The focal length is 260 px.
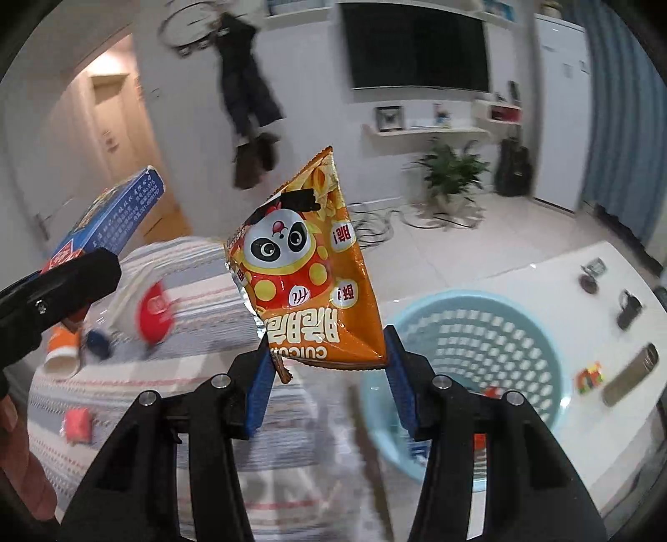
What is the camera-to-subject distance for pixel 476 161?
1.39 meters

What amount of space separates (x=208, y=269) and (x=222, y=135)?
147.3cm

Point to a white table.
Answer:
[556,300]

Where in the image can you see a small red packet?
[77, 423]

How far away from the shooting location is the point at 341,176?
1711 mm

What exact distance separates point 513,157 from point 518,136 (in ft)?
0.69

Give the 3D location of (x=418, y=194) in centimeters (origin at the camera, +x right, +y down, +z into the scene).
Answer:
(67.2, -60.1, 188.0)

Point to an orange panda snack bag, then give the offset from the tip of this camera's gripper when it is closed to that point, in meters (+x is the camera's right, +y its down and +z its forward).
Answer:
(309, 267), offset (-0.011, -0.038, -0.023)

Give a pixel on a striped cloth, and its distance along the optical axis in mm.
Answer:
(200, 300), 302 mm

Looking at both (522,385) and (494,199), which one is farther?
(494,199)

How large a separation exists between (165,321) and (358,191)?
1.72 meters

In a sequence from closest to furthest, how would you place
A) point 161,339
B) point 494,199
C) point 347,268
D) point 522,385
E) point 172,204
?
point 347,268, point 161,339, point 522,385, point 494,199, point 172,204

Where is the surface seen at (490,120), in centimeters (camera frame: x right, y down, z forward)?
(115.8, -111.0, 138.5)

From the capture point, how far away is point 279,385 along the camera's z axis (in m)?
0.20

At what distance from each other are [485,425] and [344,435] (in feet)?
0.52

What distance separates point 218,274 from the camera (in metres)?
0.34

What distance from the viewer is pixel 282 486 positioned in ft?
0.45

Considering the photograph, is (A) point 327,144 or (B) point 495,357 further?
(A) point 327,144

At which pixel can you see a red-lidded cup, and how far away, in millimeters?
(154, 313), 245 millimeters

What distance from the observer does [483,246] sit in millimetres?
1405

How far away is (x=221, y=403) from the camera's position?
0.07 metres

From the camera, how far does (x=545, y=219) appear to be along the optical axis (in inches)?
59.53

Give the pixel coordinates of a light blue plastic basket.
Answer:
[538, 334]
